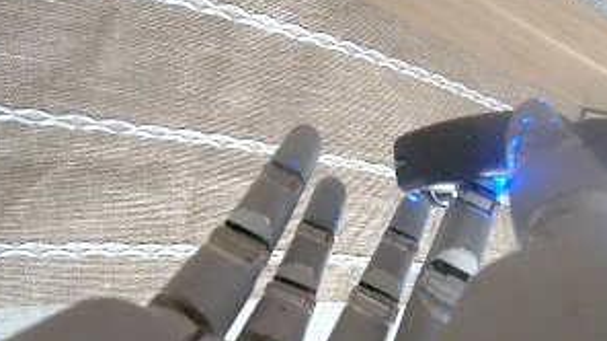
How much more distant from the viewpoint is the spot at pixel <298, 54> than the spot at pixel <466, 163> in metres? Format: JSON -> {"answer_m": 0.337}
How much farther away does the spot at pixel <458, 107> sit than the spot at pixel <72, 128> in metres? Format: JSON -> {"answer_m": 0.111}
Can you tell how far the spot at pixel <583, 50> is from the camera in metres? Format: JSON -> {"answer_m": 0.368}
what depth is the spot at pixel <13, 87> at
(Unit: metres) Format: JSON -> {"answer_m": 0.414}
What depth does the camera see the spot at pixel <165, 70> at in metres? Format: JSON -> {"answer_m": 0.443}
Calculate the distance from the spot at pixel <72, 128> to the spot at pixel <13, 87>. (Unit: metres) Format: JSON -> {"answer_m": 0.046}
